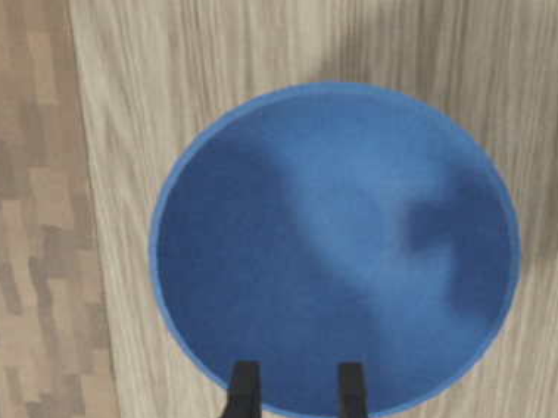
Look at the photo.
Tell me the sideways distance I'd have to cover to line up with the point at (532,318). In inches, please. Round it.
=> That's 4 inches to the right.
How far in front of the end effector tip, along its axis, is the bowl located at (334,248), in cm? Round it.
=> That'd be 6 centimetres.
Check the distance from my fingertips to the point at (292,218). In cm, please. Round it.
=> It's 7 centimetres.
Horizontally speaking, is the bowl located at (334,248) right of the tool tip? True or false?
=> true
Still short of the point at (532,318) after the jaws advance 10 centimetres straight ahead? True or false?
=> false
